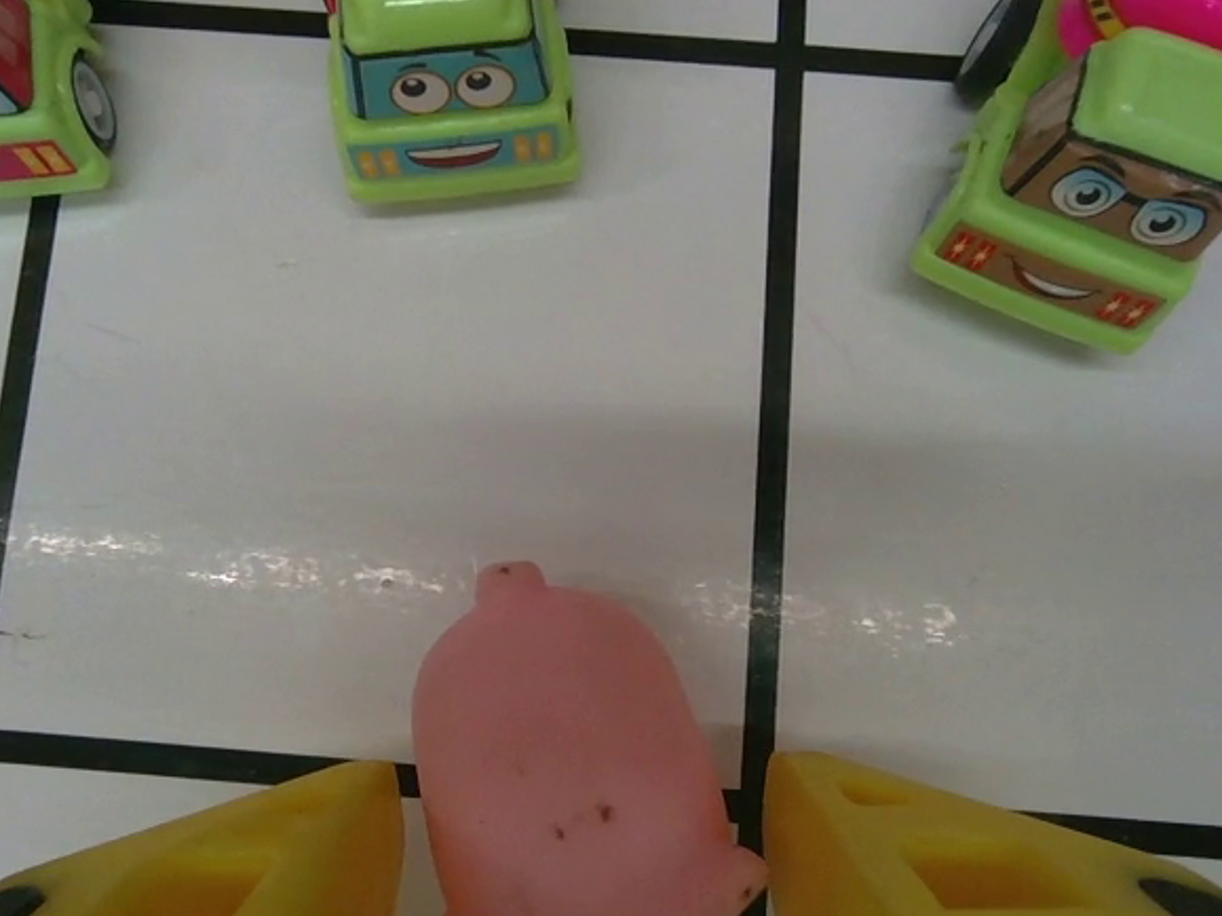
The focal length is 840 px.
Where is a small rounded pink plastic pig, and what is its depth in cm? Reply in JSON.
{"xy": [594, 874], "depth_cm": 7.6}
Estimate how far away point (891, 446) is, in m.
0.11
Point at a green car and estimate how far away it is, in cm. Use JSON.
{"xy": [448, 68], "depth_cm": 9.0}
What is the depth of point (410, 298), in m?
0.11
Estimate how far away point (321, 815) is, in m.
0.08
